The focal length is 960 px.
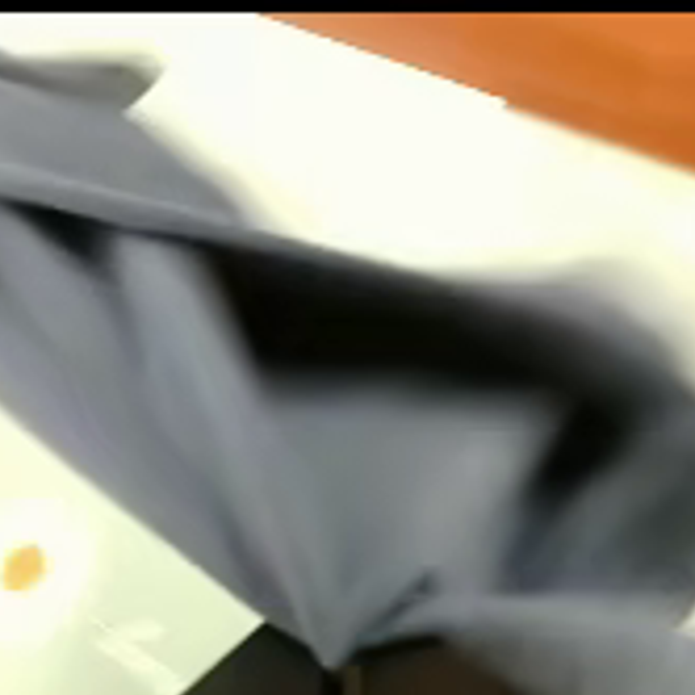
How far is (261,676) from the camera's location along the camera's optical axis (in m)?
0.139

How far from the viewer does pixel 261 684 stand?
0.136 metres

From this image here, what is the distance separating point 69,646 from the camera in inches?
26.43

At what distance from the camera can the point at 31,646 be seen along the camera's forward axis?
0.676m

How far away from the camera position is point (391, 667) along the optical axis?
0.473 ft

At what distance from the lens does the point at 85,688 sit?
2.152ft

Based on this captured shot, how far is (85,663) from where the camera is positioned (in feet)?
2.178

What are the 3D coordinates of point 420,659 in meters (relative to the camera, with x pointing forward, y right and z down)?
(0.146, 0.011, 0.048)

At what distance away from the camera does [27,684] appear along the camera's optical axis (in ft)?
2.180

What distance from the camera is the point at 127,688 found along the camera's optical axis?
651 millimetres
